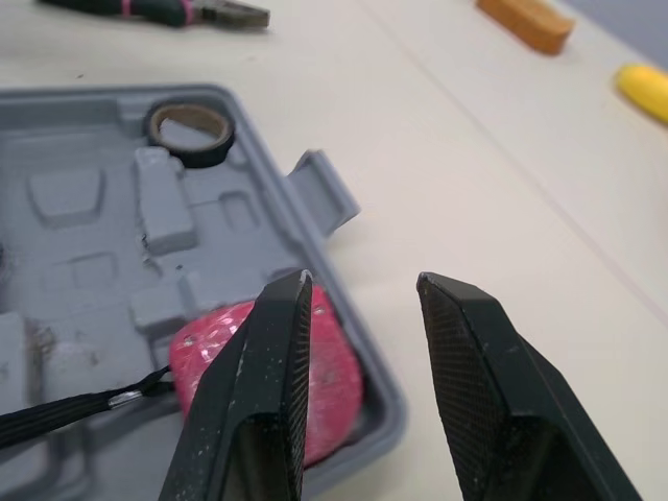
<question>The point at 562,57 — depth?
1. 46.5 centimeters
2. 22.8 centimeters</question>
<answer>1.</answer>
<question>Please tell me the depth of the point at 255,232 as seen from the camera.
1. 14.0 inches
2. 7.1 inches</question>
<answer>2.</answer>
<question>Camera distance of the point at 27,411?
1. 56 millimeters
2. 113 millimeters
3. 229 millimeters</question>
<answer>2.</answer>
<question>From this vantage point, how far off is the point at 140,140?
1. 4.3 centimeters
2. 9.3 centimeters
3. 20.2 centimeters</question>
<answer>3.</answer>
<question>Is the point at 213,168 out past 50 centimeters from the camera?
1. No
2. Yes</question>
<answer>1.</answer>
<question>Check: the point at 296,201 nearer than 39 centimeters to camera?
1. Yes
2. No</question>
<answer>1.</answer>
